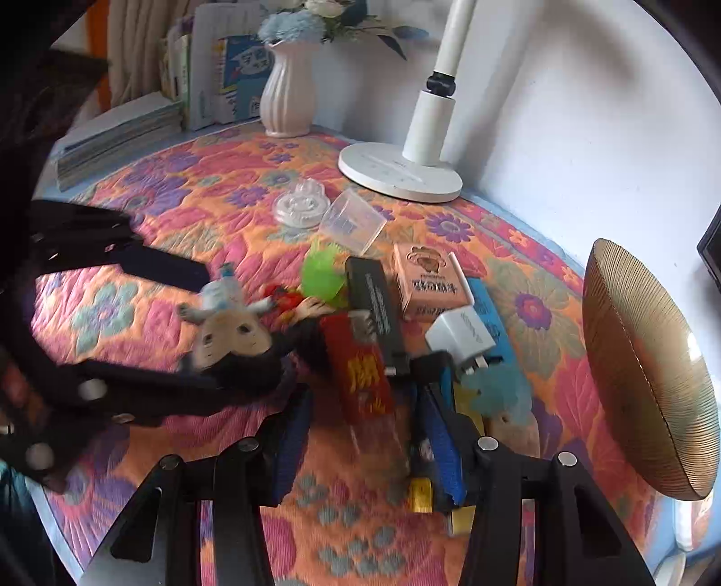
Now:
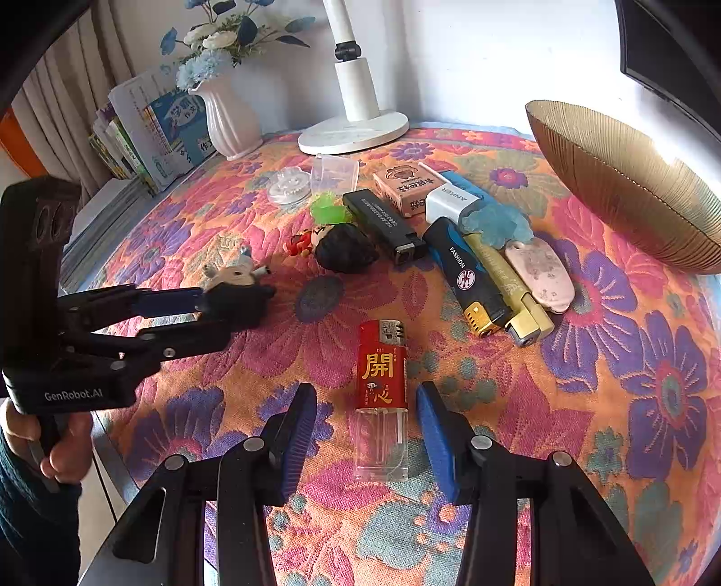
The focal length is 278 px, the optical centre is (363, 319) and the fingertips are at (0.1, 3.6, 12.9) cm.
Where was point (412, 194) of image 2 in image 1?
[425, 298]
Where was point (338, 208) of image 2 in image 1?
[334, 276]
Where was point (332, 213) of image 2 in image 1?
[324, 281]
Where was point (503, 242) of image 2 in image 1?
[493, 413]
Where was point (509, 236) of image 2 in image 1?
[503, 409]
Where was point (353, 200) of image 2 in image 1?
[356, 270]
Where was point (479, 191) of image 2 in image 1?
[497, 321]
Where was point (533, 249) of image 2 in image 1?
[520, 428]
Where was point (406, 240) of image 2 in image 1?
[390, 360]
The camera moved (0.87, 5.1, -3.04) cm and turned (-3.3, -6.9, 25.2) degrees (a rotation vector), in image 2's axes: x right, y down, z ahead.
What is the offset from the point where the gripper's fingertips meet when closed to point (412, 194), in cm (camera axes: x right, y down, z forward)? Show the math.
Match in image 1: (425, 298)
Lens distortion: too large to triangulate
Depth: about 18.4 cm
Right of the camera: about 3.5 cm
Down from the camera: about -9.0 cm
From the fingertips = (right, down, depth) - fingertips = (3.5, -9.0, 18.4) - (0.1, 3.6, 12.9) = (3.4, -12.6, 5.5) cm
Between the fingers? no
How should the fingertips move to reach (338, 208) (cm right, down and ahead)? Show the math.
Match in image 1: (334, 276)
Lens distortion: too large to triangulate
Depth: about 17.8 cm
Right of the camera: about -1.7 cm
Down from the camera: about -7.5 cm
From the fingertips = (right, down, depth) - fingertips = (-1.7, -7.5, 17.8) - (0.1, 3.6, 12.9) = (-1.8, -11.1, 4.9) cm
Between the fingers? no
